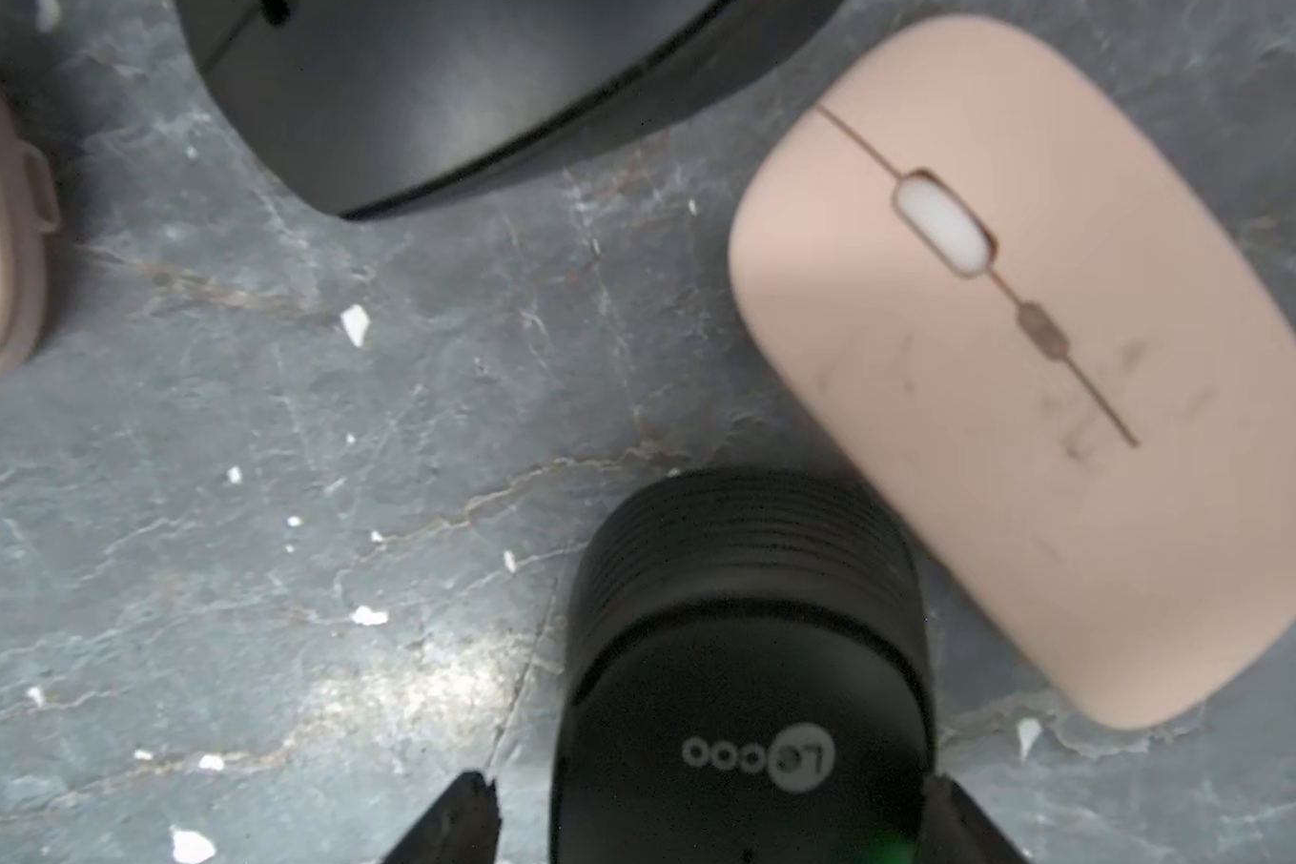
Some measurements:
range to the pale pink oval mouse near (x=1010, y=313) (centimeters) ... 8.5
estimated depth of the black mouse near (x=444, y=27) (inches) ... 3.0
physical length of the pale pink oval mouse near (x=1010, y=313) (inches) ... 4.1
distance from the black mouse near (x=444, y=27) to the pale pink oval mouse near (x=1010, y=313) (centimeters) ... 7.8
